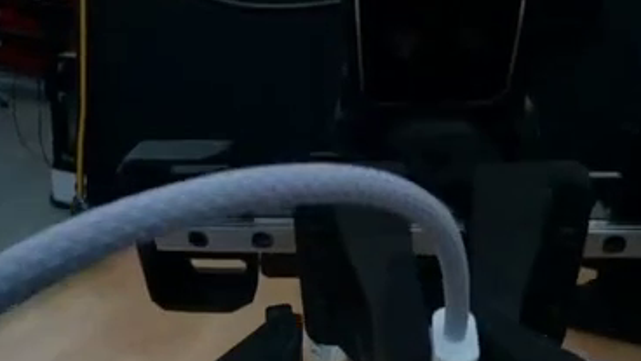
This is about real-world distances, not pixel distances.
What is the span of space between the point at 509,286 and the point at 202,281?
0.335 ft

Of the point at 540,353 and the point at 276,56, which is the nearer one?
the point at 540,353

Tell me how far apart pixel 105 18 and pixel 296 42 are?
1.735 feet

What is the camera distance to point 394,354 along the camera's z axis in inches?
4.04

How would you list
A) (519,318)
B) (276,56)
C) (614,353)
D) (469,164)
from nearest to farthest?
(519,318) < (469,164) < (614,353) < (276,56)

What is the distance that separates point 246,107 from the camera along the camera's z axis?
1242mm

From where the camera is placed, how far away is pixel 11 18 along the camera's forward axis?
4.412m

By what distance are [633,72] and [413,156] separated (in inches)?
40.87

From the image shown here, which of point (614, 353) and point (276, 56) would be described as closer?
point (614, 353)

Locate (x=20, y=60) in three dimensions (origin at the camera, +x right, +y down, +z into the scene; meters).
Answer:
(-2.325, -0.922, 4.482)

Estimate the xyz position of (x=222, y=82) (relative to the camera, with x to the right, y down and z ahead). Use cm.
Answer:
(-21.4, -21.0, 126.1)

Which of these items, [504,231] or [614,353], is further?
[614,353]

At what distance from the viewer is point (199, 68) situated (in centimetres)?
128.3

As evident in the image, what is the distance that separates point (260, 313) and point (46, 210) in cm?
278.1

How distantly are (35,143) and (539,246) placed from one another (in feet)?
14.022

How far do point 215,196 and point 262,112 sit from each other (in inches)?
46.29

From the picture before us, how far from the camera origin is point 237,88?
1242mm

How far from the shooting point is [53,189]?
3.164 m

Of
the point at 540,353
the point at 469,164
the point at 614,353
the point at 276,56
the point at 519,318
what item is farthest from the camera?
the point at 276,56

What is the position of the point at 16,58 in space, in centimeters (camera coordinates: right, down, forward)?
(-235.8, -93.8, 449.4)

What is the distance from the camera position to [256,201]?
0.064 meters

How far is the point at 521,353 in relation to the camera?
81 millimetres

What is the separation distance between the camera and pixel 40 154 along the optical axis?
146.96 inches
